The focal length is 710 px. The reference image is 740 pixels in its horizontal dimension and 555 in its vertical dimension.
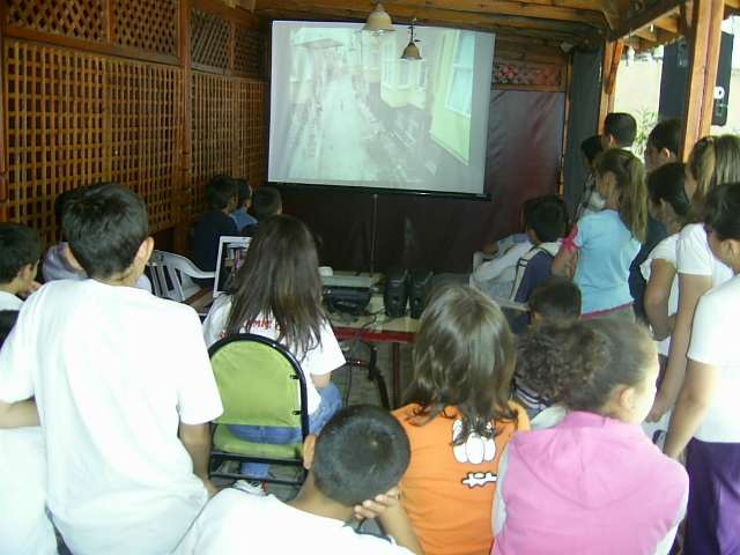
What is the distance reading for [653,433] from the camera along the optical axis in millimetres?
2277

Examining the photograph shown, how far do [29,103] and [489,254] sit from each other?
2.91 m

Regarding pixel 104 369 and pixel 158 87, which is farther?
pixel 158 87

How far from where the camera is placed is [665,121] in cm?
332

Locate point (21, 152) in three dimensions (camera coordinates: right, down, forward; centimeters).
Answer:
(-152, -55, 310)

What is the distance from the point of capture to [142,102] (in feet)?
13.6

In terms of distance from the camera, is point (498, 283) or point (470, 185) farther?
point (470, 185)

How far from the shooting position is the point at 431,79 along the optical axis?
6.23m

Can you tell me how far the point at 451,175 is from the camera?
6.39m

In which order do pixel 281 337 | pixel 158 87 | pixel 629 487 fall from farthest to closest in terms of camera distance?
pixel 158 87, pixel 281 337, pixel 629 487

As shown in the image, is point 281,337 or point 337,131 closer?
point 281,337

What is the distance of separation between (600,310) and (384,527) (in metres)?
1.87

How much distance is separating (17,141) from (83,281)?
6.61 ft

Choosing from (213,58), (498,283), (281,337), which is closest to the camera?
(281,337)

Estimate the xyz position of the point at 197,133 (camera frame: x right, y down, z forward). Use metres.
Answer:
(-1.22, -1.02, 5.00)

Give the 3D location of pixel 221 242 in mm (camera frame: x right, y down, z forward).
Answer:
(-629, -149, 2998)

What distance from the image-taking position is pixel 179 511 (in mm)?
1461

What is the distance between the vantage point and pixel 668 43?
16.5 ft

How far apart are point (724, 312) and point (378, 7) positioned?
381cm

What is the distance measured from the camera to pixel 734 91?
8.77m

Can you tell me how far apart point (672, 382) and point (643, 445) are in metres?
0.76

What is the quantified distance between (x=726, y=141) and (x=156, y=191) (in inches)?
130

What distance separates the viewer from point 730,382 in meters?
1.74
